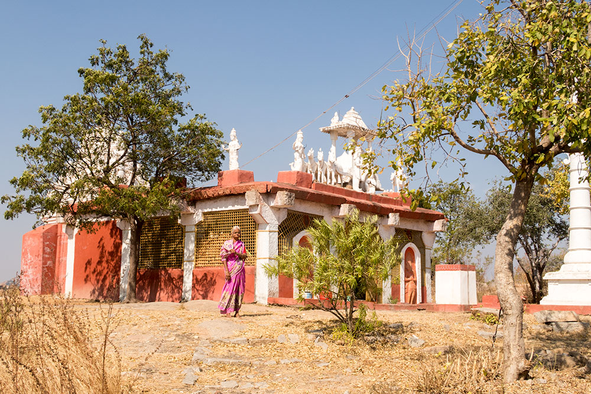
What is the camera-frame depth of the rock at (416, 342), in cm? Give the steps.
Opposite edges: (407, 341), (424, 341)
Actual size parallel to the image plane: about 27.0 cm
Apparent size = 424 - 407 = 17 px
Focal length: about 590 px
Distance = focal length * actual size / apparent size = 590 * 27.0 / 17 = 937.1 cm
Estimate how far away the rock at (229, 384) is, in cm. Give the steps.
Opposite edges: (220, 384), (238, 384)
Actual size parallel to the image plane: about 21.2 cm
Apparent size = 238 - 220 = 18 px
Distance = focal length * actual size / apparent size = 590 * 21.2 / 18 = 694.9 cm
